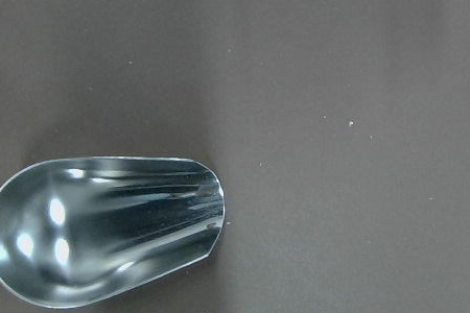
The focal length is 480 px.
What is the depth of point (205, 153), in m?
0.34
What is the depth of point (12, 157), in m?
0.34
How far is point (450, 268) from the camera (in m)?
0.35
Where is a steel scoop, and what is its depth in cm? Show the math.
Location: (79, 231)
Opposite edges: (91, 157), (100, 300)
Size in the image = √((100 − 91)² + (300 − 157)²) = 143 px
Actual size ≈ 9.5 cm
Distance = focal length × actual size ÷ size in the image = 480 × 9.5 ÷ 143 = 31.9 cm
